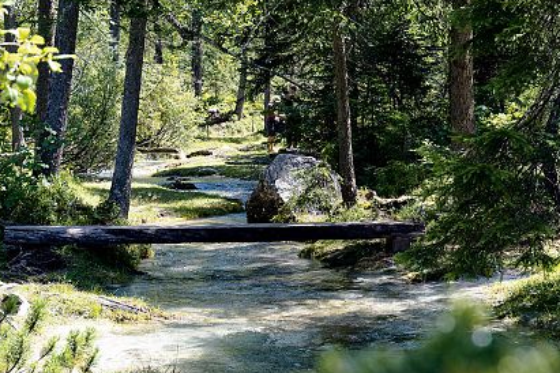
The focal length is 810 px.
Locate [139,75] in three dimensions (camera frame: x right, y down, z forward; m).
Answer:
(-2.63, -2.08, 15.14)

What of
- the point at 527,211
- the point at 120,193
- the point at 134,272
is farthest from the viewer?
the point at 120,193

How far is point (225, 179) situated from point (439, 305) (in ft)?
56.2

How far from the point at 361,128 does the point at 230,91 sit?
35.1 metres

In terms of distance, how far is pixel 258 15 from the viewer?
16056mm

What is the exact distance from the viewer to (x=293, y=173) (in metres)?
16.8

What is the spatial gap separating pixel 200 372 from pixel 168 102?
2440 cm

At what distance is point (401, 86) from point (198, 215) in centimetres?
562

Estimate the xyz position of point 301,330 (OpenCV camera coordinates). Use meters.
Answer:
(0.23, 1.52, 8.63)

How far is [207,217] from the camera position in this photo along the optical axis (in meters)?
19.2

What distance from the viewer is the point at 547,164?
294 inches

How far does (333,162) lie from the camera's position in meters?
18.3

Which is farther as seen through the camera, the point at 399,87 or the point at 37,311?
the point at 399,87

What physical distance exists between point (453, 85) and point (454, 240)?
5.79 meters

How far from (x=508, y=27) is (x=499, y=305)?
3214 millimetres

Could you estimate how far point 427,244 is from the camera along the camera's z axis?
8238 mm

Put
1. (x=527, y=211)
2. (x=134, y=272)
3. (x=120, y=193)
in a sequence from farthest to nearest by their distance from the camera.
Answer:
(x=120, y=193)
(x=134, y=272)
(x=527, y=211)

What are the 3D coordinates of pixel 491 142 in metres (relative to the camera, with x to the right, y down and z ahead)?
(1.92, -0.40, 7.40)

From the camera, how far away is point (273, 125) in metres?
32.5

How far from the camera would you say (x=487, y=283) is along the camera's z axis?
413 inches

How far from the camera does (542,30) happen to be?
792 centimetres

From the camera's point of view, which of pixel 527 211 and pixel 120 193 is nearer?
pixel 527 211

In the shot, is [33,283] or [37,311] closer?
[37,311]
